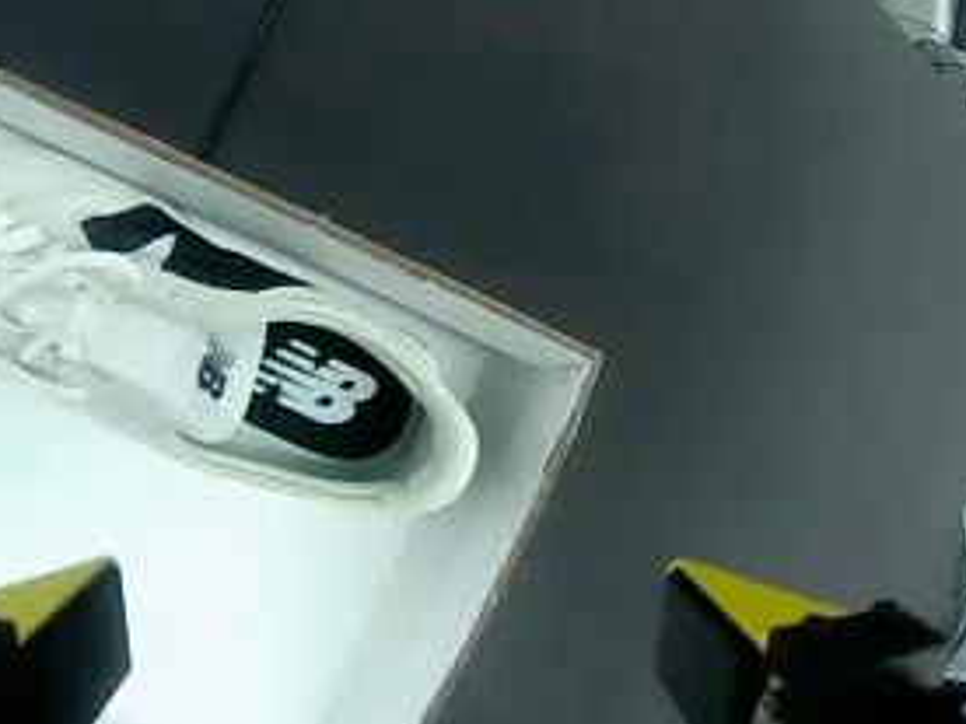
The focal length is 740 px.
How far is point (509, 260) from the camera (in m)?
0.402
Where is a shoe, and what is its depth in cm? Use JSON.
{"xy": [47, 264], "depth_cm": 25.9}
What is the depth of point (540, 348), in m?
0.309
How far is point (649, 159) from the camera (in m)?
0.422
